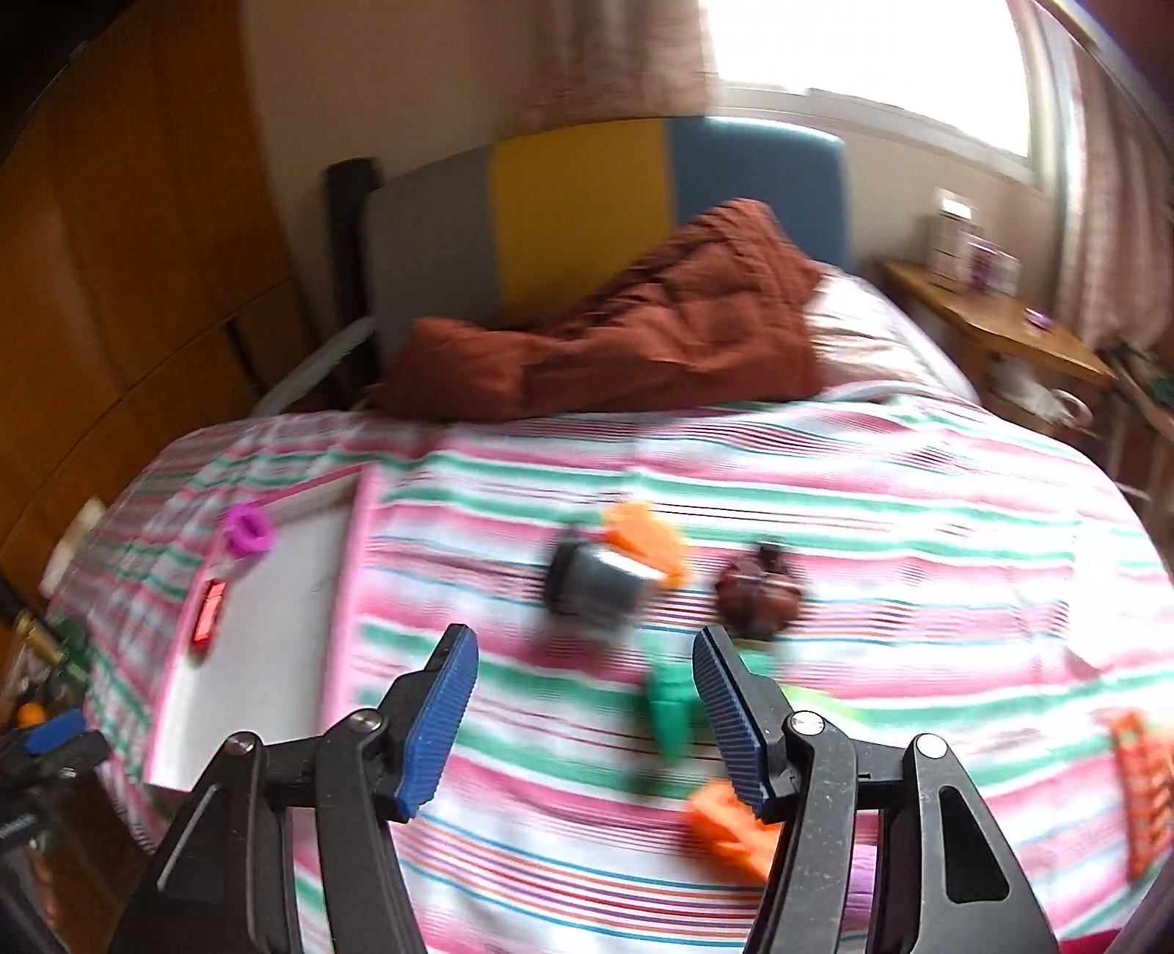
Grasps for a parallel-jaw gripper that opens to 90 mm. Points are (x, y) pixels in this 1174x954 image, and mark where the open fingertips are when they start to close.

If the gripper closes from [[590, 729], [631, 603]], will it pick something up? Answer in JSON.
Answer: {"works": false, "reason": "finger_hits_object"}

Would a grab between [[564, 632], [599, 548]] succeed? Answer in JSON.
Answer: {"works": true}

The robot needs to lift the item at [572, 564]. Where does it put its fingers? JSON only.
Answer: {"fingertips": [[535, 595], [671, 581]]}

